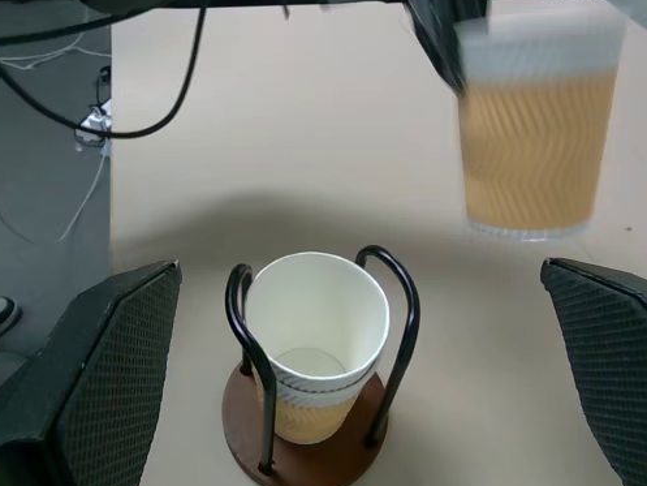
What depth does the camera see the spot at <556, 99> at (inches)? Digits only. 8.5
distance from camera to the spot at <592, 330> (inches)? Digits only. 3.5
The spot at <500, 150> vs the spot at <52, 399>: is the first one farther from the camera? Yes.
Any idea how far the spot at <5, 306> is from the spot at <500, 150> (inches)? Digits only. 50.8
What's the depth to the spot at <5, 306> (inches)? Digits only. 47.2
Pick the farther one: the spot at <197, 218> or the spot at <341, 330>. spot at <197, 218>
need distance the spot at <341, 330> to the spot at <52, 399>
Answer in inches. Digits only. 9.7
